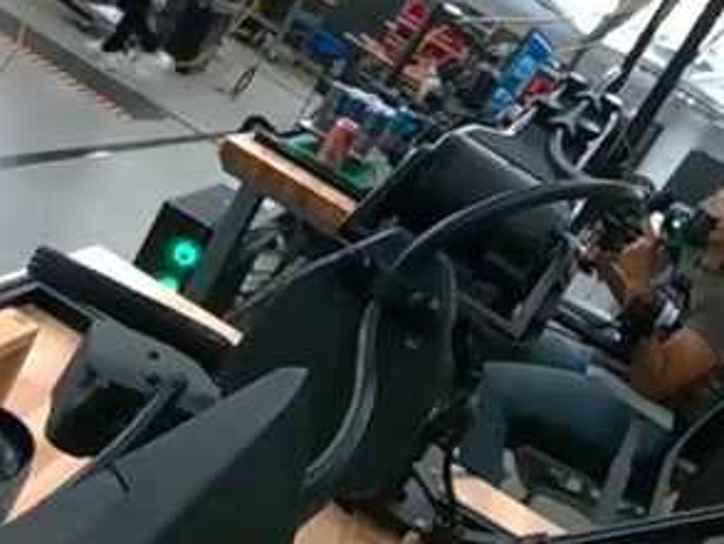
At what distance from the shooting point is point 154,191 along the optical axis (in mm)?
3685

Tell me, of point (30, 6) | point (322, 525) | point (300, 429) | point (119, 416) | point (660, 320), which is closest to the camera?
point (300, 429)

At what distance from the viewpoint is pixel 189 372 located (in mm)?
323

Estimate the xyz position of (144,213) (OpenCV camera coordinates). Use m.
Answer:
(-0.887, -0.241, 3.443)

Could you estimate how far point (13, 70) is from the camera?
4.19 metres

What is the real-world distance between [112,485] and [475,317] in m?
0.22

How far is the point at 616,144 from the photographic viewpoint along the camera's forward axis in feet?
1.57

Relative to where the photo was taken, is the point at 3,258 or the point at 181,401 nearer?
the point at 181,401

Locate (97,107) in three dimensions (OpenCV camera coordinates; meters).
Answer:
(-1.348, -0.850, 4.310)

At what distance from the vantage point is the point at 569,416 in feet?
6.10

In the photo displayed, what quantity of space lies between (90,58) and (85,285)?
177.64 inches

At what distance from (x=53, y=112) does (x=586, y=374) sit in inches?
118.35

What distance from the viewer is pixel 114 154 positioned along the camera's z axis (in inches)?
152.43

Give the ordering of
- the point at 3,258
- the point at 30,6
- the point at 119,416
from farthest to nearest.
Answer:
the point at 30,6
the point at 3,258
the point at 119,416

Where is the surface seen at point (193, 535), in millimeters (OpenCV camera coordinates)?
(-14, 23, 71)

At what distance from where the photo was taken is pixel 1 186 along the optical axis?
3.02 meters

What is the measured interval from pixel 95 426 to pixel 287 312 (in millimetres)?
86

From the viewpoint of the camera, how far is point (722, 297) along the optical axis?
1752 mm

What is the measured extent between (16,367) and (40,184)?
296.2 cm

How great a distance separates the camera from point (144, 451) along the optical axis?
0.08 meters

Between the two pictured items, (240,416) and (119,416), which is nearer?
(240,416)

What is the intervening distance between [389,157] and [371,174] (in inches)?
4.24

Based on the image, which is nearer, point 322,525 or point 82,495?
point 82,495
